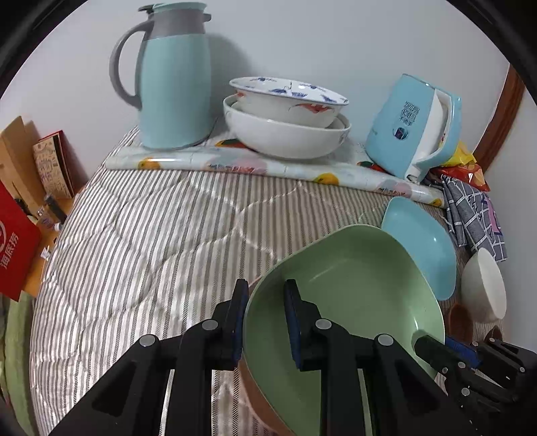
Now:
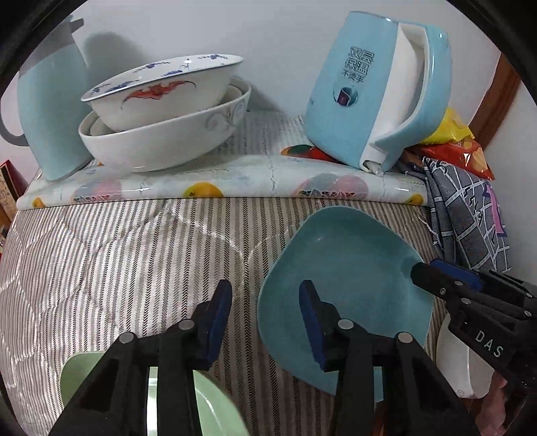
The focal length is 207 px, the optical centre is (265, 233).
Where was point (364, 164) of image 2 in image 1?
[407, 177]
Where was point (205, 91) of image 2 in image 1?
[334, 117]
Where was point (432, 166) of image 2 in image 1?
[447, 180]
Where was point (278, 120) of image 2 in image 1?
[346, 141]
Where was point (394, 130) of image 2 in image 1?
[427, 157]
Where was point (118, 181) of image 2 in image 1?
[261, 160]
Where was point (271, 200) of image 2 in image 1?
[361, 192]
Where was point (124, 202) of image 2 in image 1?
[264, 177]
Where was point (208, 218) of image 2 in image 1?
[330, 197]
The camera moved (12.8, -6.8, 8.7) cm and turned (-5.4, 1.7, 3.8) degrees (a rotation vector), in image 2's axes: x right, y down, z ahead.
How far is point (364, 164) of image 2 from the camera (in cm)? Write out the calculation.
In image 1: (407, 177)
Lens distortion: too large to triangulate
Estimated depth ≈ 21.3 cm
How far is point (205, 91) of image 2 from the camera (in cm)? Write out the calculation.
In image 1: (334, 117)
Lens distortion: too large to triangulate
Estimated depth ≈ 14.2 cm
